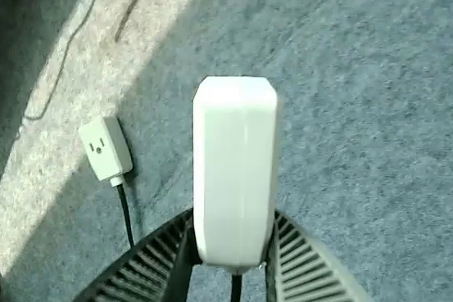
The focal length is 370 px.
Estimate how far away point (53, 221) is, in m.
0.364
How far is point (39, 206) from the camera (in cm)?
36.8
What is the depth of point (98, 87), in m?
0.315
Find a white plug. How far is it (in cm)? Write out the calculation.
Position in the image: (101, 134)
Opposite edges: (95, 119), (120, 183)
Size in pixels = √((120 − 95)² + (183 − 119)²) = 69 px
Actual size ≈ 5.7 cm
Distance = focal length × actual size ÷ size in pixels = 370 × 5.7 ÷ 69 = 30.6 cm
